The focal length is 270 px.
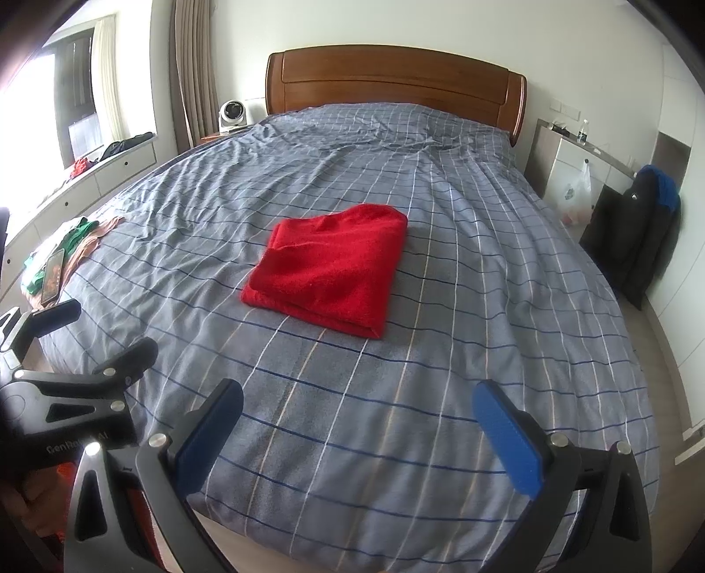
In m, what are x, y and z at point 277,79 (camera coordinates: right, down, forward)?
(-0.583, -1.655, 1.443)

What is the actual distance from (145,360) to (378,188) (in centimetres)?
59.8

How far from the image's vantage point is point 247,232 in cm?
44.7

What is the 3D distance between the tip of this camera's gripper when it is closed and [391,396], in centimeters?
14.0

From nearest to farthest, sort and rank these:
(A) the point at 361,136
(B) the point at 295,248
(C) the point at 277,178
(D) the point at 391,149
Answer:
(B) the point at 295,248 → (C) the point at 277,178 → (D) the point at 391,149 → (A) the point at 361,136

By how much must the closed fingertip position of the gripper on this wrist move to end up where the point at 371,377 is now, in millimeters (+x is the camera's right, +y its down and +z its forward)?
(14, 40, 138)

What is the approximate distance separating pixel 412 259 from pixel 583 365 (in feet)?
1.047

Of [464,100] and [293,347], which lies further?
[464,100]

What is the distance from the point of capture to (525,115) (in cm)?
126.1

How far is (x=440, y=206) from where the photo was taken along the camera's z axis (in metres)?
0.552

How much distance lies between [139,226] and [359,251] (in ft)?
1.844

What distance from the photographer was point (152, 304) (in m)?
0.321

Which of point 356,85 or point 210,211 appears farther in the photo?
point 356,85

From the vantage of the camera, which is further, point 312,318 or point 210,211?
point 210,211

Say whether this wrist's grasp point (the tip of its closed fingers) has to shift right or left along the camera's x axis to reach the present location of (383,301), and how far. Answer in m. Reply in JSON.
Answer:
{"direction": "right", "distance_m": 0.030}

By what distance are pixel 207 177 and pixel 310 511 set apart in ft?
2.799

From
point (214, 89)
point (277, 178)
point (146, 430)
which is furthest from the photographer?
point (214, 89)

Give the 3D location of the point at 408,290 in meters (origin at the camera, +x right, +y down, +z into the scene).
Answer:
(0.072, -0.016, 0.369)

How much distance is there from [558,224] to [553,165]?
99.8cm

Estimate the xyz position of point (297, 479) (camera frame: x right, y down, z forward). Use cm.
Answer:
(-5.2, 15.6, 19.8)

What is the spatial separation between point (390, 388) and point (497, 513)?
6.90 inches

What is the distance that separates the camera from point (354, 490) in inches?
7.64

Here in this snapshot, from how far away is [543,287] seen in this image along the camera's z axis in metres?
0.385

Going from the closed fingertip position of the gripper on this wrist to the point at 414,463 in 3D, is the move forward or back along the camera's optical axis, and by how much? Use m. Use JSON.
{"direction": "forward", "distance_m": 0.081}

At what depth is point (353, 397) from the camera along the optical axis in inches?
9.91

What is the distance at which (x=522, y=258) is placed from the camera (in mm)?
437

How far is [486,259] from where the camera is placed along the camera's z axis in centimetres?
43.3
